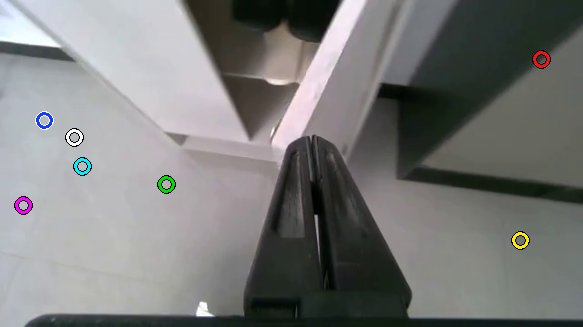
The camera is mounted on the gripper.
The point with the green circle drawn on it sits 948 mm from the camera.
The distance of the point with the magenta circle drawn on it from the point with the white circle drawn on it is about 266 mm.
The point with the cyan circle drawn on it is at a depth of 996 mm.
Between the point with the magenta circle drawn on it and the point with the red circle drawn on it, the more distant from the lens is the point with the magenta circle drawn on it.
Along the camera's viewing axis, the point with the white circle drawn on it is 1032 mm out.
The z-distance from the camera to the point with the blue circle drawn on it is 1063 mm.
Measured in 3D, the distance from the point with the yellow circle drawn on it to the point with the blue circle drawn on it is 1575 mm.
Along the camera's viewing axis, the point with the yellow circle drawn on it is 813 mm out.
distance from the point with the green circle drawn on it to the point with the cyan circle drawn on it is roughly 309 mm
